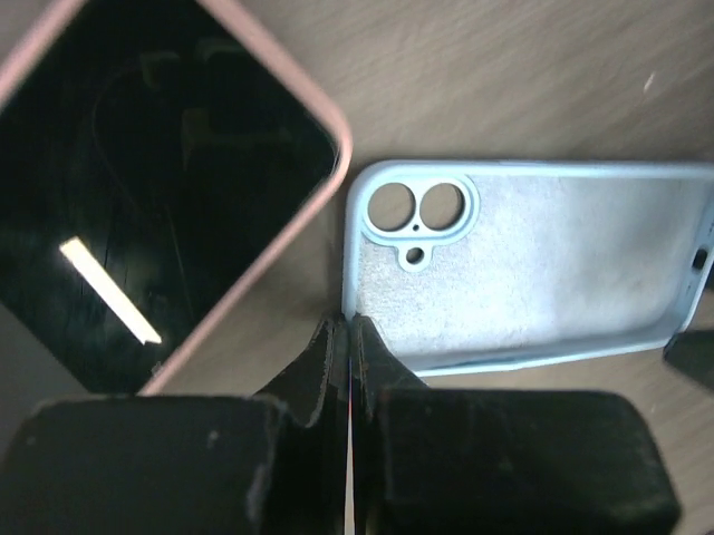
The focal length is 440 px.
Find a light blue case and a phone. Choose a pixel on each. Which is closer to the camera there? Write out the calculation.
Light blue case: pixel (566, 262), depth ~ 16.3 cm
Phone: pixel (172, 149), depth ~ 11.1 cm
Comparison: 11.1 < 16.3
Answer: phone
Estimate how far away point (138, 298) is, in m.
0.125
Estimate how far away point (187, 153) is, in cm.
11.3
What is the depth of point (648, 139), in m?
0.159
